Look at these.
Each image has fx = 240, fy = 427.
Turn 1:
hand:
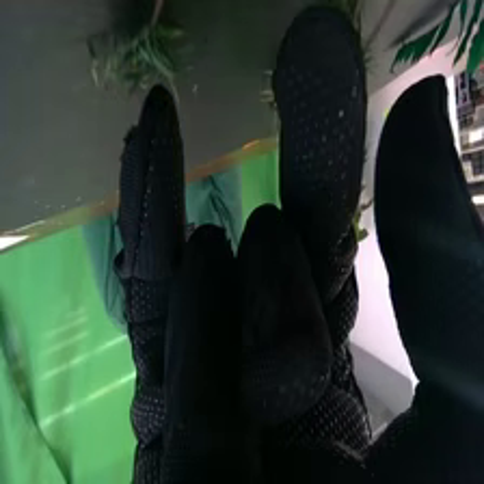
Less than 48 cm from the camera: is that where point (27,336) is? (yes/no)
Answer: no
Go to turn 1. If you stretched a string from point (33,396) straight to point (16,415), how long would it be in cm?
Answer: approximately 6.7 cm
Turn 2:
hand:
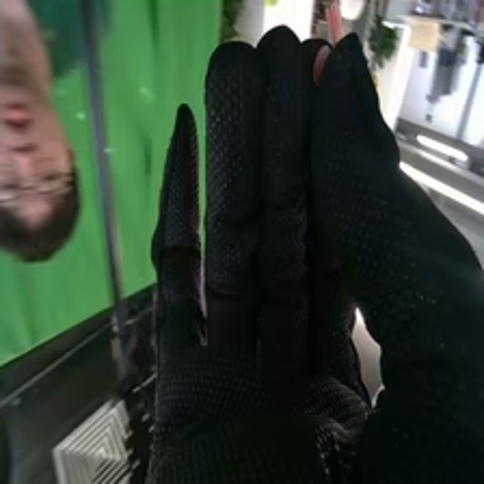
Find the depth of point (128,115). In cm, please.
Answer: approximately 116.4 cm
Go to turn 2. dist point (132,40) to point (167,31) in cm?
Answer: approximately 16.4 cm
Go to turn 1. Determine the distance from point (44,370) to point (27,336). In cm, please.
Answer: approximately 10.7 cm
